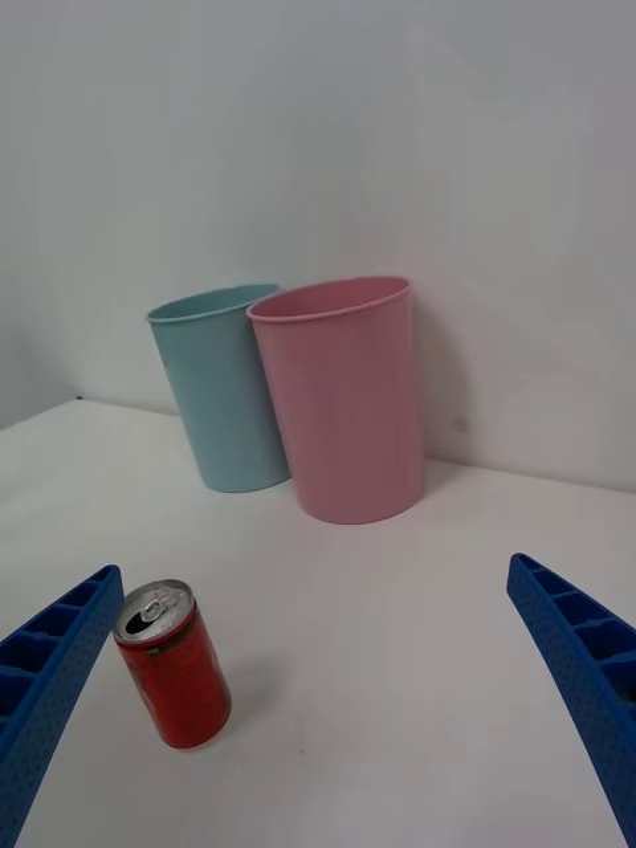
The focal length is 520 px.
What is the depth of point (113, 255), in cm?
84.5
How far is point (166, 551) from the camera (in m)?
0.551
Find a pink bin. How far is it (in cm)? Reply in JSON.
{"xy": [345, 398], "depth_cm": 47.6}
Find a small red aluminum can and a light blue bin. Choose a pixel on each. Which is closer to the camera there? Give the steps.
Small red aluminum can: at (171, 665), depth: about 31.0 cm
Light blue bin: at (224, 387), depth: about 57.6 cm
Comparison: 31.0 < 57.6
Closer: small red aluminum can
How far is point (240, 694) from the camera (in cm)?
37.3
